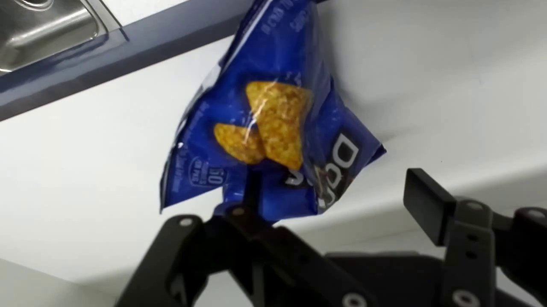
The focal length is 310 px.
[INFO] more distant: the packet at <274, 111> or pixel <125, 235>: Pixel <125, 235>
[INFO] sensor-to-pixel <51, 162> distance: 229 mm
[INFO] depth reading for pixel <479, 89>: 216 mm
